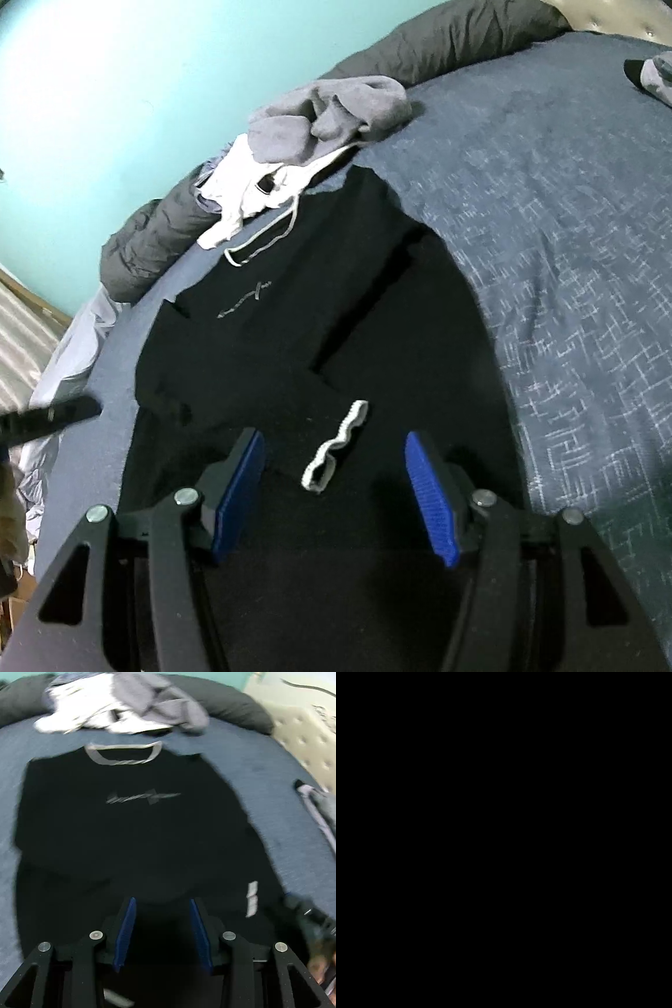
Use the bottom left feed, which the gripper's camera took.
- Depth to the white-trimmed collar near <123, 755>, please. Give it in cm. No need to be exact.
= 37
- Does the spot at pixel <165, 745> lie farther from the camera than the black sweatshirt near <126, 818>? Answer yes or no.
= yes
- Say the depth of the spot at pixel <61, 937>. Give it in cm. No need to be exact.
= 16
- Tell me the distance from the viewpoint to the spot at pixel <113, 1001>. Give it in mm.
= 137
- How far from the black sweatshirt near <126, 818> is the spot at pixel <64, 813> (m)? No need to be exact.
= 0.10
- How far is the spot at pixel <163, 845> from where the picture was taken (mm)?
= 266
